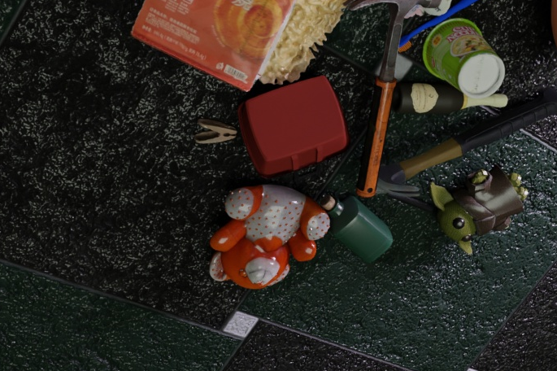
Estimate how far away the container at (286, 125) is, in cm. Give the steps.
Edge pixels: (244, 143), (341, 109)
Actual size ≈ 14.5 cm
Size in pixels = √((341 - 244)² + (143 - 109)²) = 103 px
Focal length ≈ 750 px
Depth = focal length · actual size / size in pixels = 750 · 14.5 / 103 = 105.6 cm
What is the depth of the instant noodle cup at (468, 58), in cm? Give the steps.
Edge pixels: (428, 33), (503, 79)
Actual size ≈ 12.8 cm
Size in pixels = √((503 - 428)² + (79 - 33)²) = 88 px
Depth = focal length · actual size / size in pixels = 750 · 12.8 / 88 = 109.1 cm
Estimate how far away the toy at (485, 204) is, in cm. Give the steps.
Edge pixels: (437, 218), (528, 194)
Actual size ≈ 15.5 cm
Size in pixels = √((528 - 437)² + (218 - 194)²) = 94 px
Depth = focal length · actual size / size in pixels = 750 · 15.5 / 94 = 123.7 cm
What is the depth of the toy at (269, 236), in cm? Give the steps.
Edge pixels: (211, 236), (323, 236)
Actual size ≈ 16.7 cm
Size in pixels = 323 - 211 = 112 px
Depth = focal length · actual size / size in pixels = 750 · 16.7 / 112 = 111.8 cm
